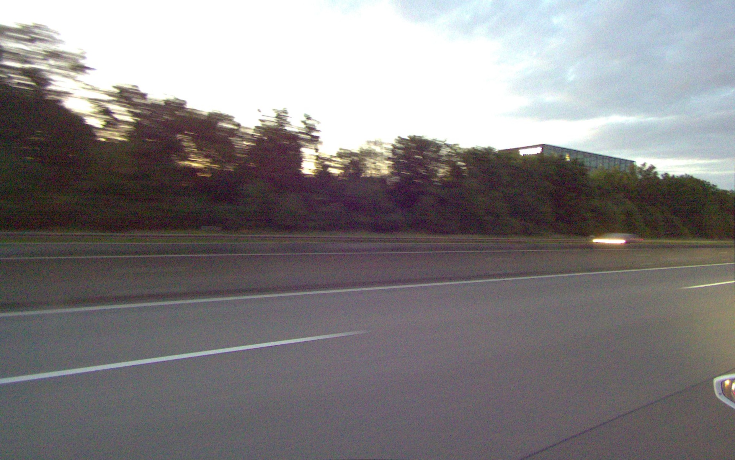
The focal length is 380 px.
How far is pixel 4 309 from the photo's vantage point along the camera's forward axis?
6500 mm

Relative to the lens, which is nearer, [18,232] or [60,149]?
[18,232]

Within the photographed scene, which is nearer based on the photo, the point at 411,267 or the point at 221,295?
the point at 221,295

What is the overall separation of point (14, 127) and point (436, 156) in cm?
3805

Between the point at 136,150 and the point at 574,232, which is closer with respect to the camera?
the point at 136,150

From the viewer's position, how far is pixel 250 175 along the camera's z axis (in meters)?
35.7

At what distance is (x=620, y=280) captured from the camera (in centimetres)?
1270

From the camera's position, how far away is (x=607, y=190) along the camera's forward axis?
249 ft

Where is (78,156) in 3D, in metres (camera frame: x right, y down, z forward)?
(-22.98, -5.78, 29.67)

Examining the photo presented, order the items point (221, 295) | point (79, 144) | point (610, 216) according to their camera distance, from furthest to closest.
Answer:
1. point (610, 216)
2. point (79, 144)
3. point (221, 295)

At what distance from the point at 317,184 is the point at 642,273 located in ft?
113

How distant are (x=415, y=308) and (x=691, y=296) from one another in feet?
25.0

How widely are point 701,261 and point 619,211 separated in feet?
171

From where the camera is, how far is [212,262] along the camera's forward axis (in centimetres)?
850

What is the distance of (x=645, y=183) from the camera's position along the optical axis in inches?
2995

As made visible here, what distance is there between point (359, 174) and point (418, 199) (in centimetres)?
864

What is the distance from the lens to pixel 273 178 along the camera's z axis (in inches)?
1420

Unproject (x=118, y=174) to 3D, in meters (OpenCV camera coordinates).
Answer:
(-19.30, -4.24, 28.85)

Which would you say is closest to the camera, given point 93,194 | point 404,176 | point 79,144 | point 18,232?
point 18,232

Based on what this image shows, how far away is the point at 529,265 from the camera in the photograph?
556 inches

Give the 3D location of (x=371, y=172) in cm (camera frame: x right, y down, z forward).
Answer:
(18, -748, 4885)

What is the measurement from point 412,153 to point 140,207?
3041cm

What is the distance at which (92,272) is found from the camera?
7.36 m
